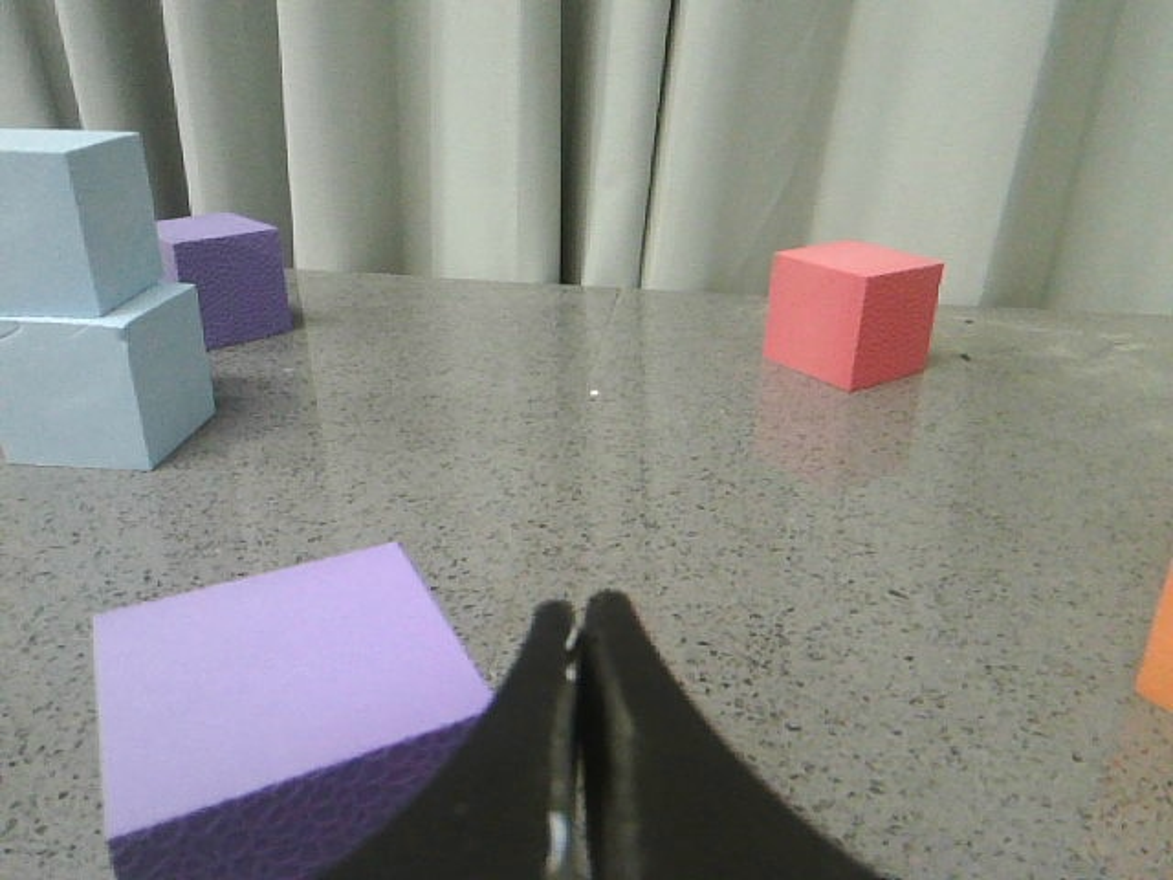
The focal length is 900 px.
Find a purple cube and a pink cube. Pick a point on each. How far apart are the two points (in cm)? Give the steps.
Purple cube: at (279, 706), depth ≈ 15.5 cm
Pink cube: at (853, 303), depth ≈ 44.5 cm
Gap in the image plane ≈ 21.3 cm
Depth gap = 44.5 − 15.5 = 29.0 cm
Distance = √(gap in the image plane² + depth gap²) = √(21.3² + 29.0²) = 36.0 cm
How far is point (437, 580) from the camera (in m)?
0.296
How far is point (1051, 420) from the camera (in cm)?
43.1
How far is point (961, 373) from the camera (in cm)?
48.6
